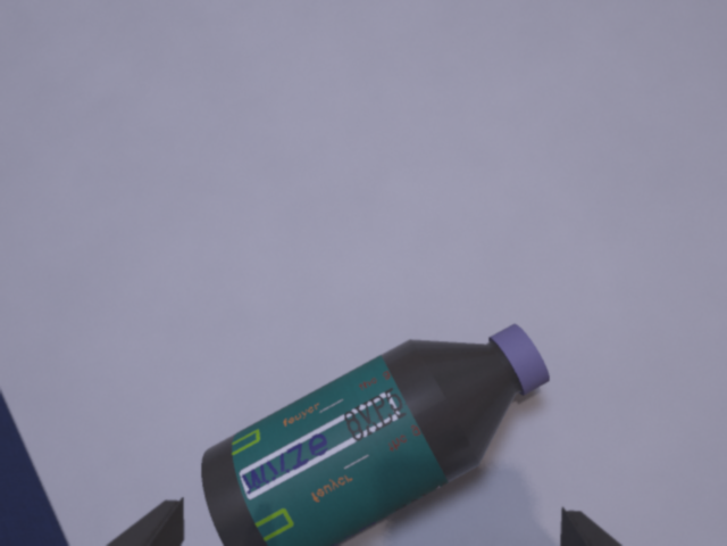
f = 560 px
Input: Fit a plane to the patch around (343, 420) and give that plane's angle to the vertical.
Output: 78°
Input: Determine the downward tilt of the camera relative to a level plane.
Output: 64°
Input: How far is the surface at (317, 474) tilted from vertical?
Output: 75°
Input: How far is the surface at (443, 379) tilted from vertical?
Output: 58°
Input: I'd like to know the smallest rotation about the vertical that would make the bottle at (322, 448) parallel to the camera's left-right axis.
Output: 26°
